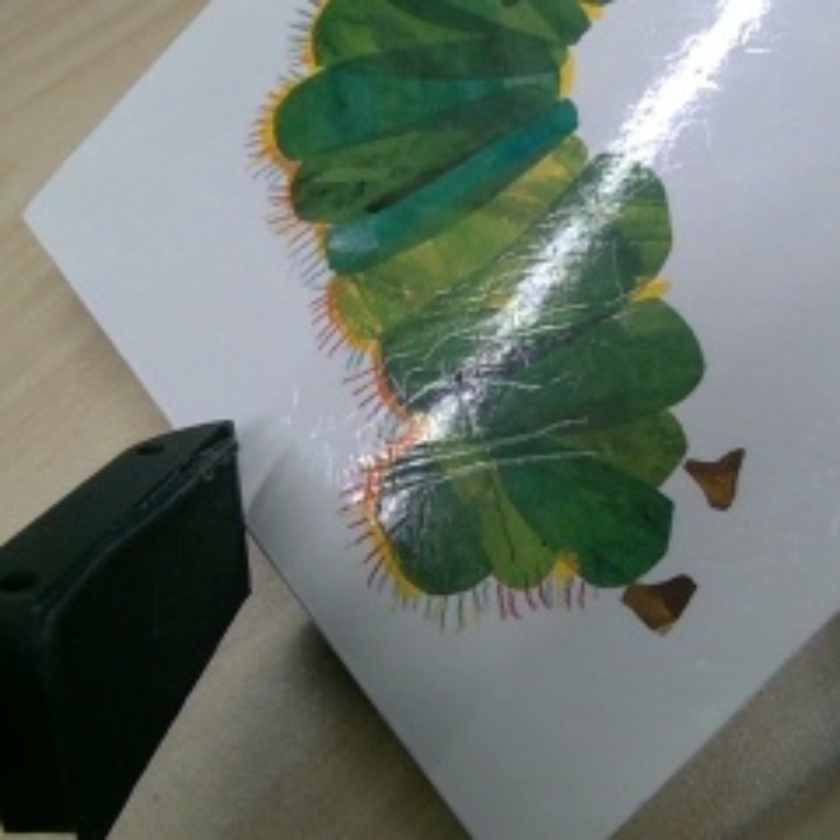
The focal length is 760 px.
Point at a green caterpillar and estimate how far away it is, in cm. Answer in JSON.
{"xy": [484, 236], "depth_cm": 8.9}
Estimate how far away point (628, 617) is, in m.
0.08
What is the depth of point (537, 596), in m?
0.08
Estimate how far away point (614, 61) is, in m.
0.09
